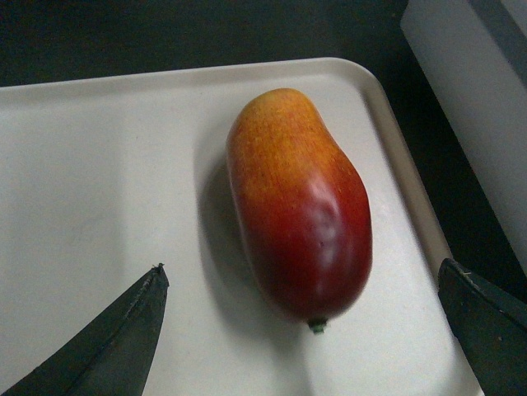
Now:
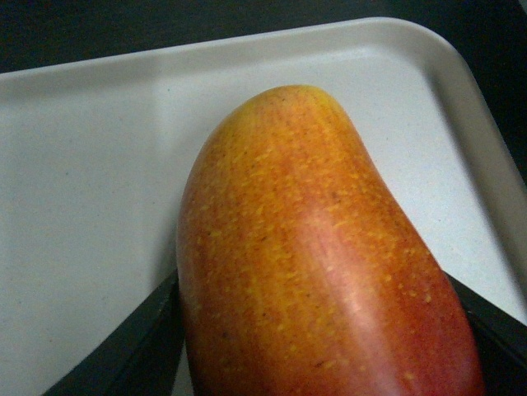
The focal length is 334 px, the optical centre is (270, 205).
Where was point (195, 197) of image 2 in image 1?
[235, 139]
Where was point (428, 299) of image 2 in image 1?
on the gripper
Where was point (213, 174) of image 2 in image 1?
[244, 128]
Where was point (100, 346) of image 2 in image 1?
on the gripper
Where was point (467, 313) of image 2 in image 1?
on the gripper
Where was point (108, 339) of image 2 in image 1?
on the gripper
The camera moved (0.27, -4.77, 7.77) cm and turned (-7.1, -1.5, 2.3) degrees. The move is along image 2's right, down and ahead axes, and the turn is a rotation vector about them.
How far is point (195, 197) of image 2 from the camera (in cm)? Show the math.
Match in image 1: (235, 139)
Lens distortion: small
Without the rotation = (235, 139) rotated by (7.1, 1.5, -2.3) degrees = (239, 96)
Parallax in y = 96 - 197 = -101 px
Pixels from centre = 96 - 205 = -109 px
Depth = (focal length × move down - pixels from centre × move ahead) / parallax = (334 × (-4.77) - (-109) × 7.77) / (-101) = (-1593.18 - (-846.93)) / (-101) = -746.25 / (-101) = 7.4 cm
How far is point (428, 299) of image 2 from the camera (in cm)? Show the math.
Match in image 1: it moves with the camera, so can't triangulate
Depth ≈ 5.4 cm
